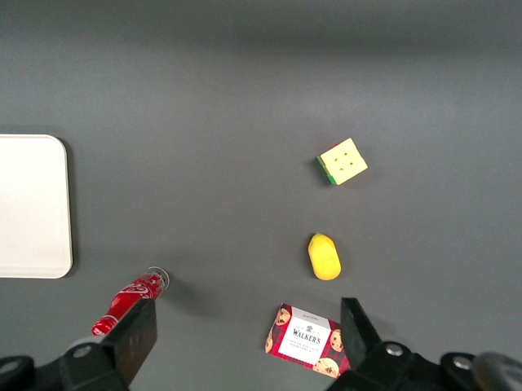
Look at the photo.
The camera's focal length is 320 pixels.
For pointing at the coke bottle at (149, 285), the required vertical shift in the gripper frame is down.
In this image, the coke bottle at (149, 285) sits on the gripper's left.
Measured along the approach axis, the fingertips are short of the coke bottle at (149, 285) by 35.0 cm.
